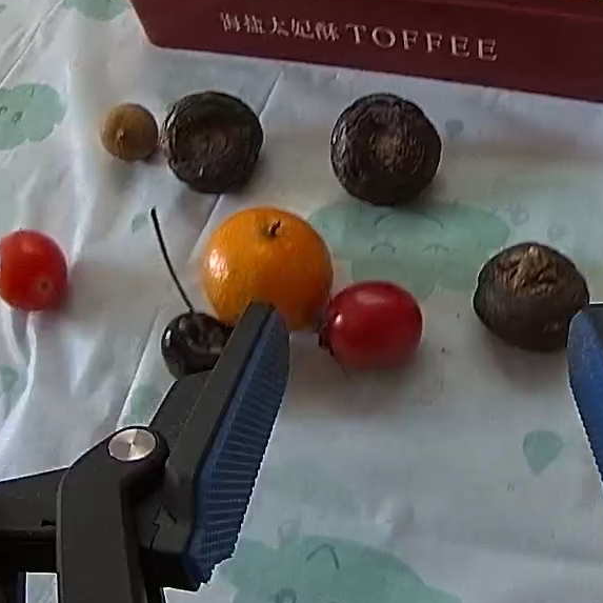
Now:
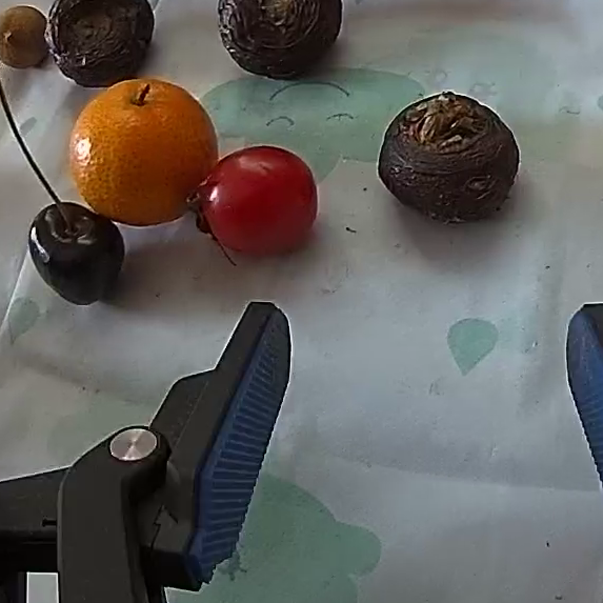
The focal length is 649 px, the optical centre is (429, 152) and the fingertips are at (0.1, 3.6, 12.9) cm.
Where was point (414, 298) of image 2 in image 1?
[496, 411]
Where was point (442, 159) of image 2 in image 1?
[530, 304]
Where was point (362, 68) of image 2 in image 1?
[454, 203]
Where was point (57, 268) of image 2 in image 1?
[188, 370]
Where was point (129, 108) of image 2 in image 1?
[264, 242]
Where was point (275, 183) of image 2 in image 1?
[389, 315]
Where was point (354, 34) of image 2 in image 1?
[447, 170]
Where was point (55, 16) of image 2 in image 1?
[172, 126]
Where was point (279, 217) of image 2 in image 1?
[390, 342]
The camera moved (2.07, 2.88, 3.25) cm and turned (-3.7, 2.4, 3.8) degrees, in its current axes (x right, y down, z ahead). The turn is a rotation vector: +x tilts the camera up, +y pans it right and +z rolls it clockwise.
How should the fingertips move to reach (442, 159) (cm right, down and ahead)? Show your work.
Same point in image 1: (530, 304)
Lens distortion: small
Without the rotation = (530, 304) rotated by (3.7, -2.4, -3.8) degrees = (510, 254)
Parallax in y = 254 − 159 = 95 px
Pixels from centre = 254 − 152 = 102 px
Depth = (focal length × move down − pixels from centre × move ahead) / parallax = (649 × 2.88 − 102 × 3.25) / 95 = (1869.12 − 331.5) / 95 = 1537.62 / 95 = 16.2 cm
Right of the camera = (x − centre x) × depth / focal length = (442 − 429) × 16.2 / 649 = 0.3 cm
Down from the camera = (y − centre y) × depth / focal length = (159 − 152) × 16.2 / 649 = 0.2 cm
From the fingertips = (right, down, depth) − fingertips = (0.3, 0.2, 16.2) − (0.1, 3.6, 12.9) = (0.2, -3.4, 3.3) cm
Would closing now pinch that exact spot? no
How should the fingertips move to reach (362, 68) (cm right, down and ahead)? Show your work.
Same point in image 1: (454, 203)
Lens distortion: small
Without the rotation = (454, 203) rotated by (3.7, -2.4, -3.8) degrees = (429, 160)
Parallax in y = 160 − 68 = 92 px
Pixels from centre = 160 − 152 = 8 px
Depth = (focal length × move down − pixels from centre × move ahead) / parallax = (649 × 2.88 − 8 × 3.25) / 92 = (1869.12 − 26) / 92 = 1843.12 / 92 = 20.0 cm
Right of the camera = (x − centre x) × depth / focal length = (362 − 429) × 20.0 / 649 = -2.1 cm
Down from the camera = (y − centre y) × depth / focal length = (68 − 152) × 20.0 / 649 = -2.6 cm
From the fingertips = (right, down, depth) − fingertips = (-2.1, -2.6, 20.0) − (0.1, 3.6, 12.9) = (-2.2, -6.2, 7.1) cm
Would closing now pinch that exact spot? no
